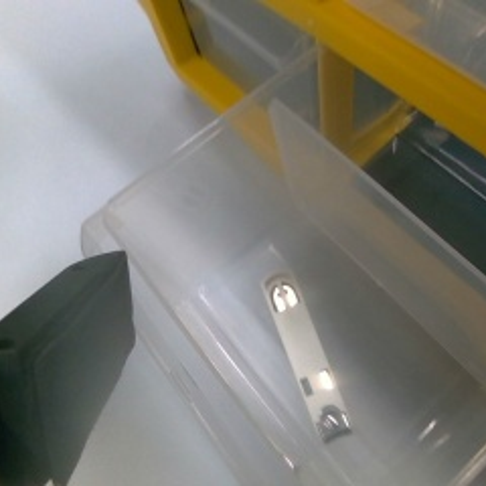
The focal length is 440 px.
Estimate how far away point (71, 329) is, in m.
0.07
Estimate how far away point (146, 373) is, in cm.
21.3
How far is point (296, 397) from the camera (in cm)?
20.1
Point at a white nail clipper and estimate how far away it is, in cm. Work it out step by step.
Position in the image: (302, 345)
Endpoints: (276, 276), (336, 435)
Size in the image = √((336 - 276)² + (435 - 276)²) = 170 px
Physical size ≈ 7.9 cm
Depth = focal length · physical size / size in the image = 440 · 7.9 / 170 = 20.4 cm
